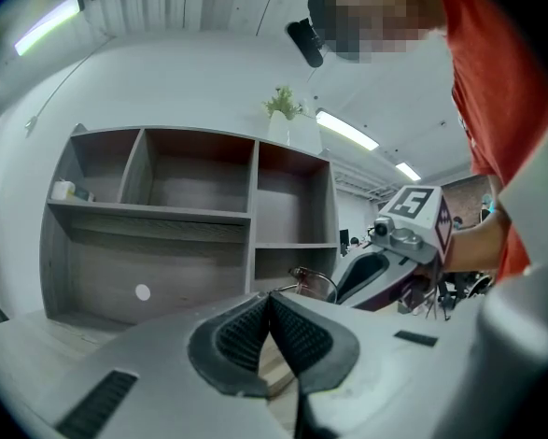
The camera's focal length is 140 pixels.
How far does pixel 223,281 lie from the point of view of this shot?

Roughly 38.2 cm from the viewpoint.

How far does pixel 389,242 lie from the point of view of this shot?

Roughly 15.6 cm from the viewpoint.

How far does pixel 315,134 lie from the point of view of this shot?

Roughly 62.9 cm from the viewpoint.

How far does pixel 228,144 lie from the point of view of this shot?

Roughly 35.4 cm from the viewpoint.

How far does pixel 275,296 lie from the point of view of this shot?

Roughly 9.8 cm from the viewpoint.

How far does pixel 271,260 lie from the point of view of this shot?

Roughly 44.4 cm from the viewpoint.

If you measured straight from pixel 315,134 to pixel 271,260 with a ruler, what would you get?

About 62.5 cm, straight-line.

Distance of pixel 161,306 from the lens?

It's about 30.3 cm away.

